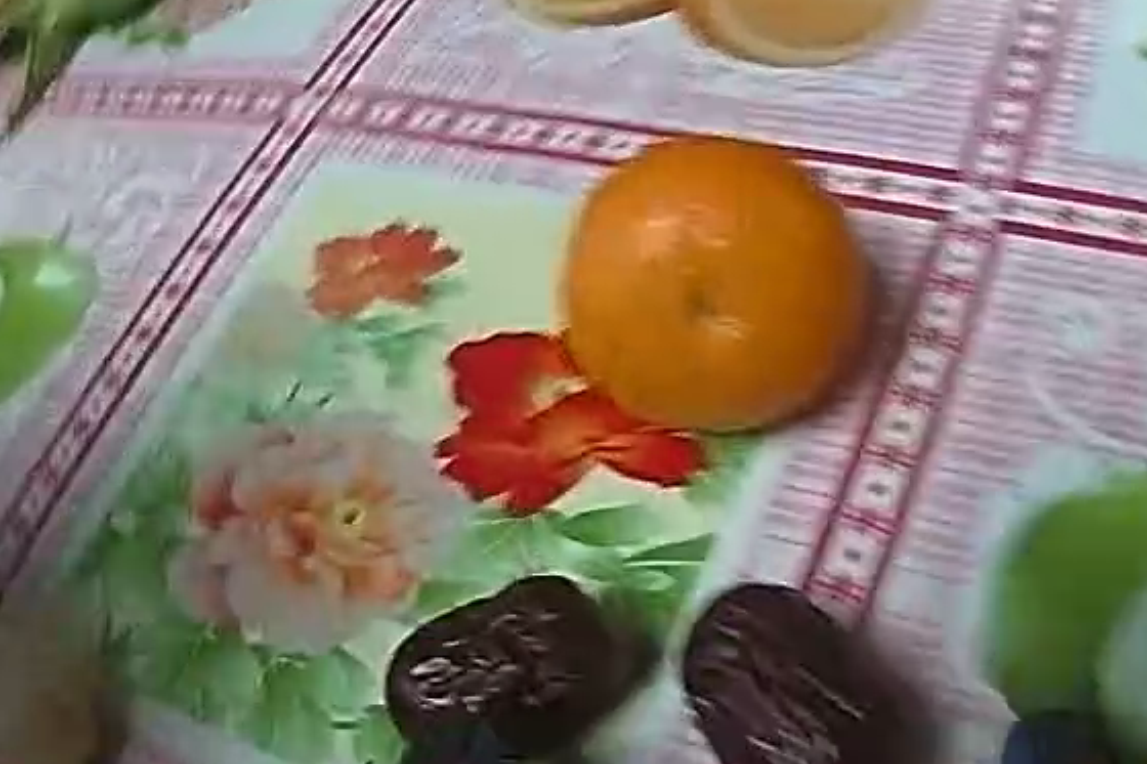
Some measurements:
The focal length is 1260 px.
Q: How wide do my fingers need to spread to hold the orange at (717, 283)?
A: approx. 3.5 cm
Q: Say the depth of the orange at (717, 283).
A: approx. 13.8 cm
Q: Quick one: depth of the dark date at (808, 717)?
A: approx. 11.9 cm
